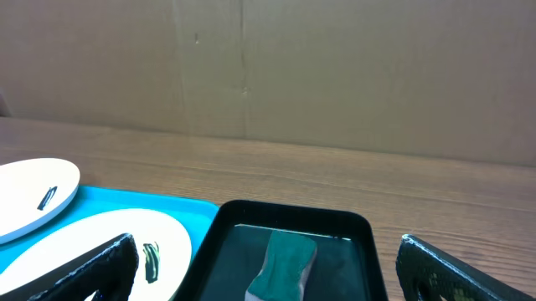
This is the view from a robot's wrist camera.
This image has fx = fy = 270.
- Reading the photo right to left like a line of Arabic text, do you come to the tray seen at [95, 200] before or after the photo's centre?
- after
- In a horizontally flipped, selfie-style version of this photo, is the white plate seen at [155, 229] on the right or left?
- right
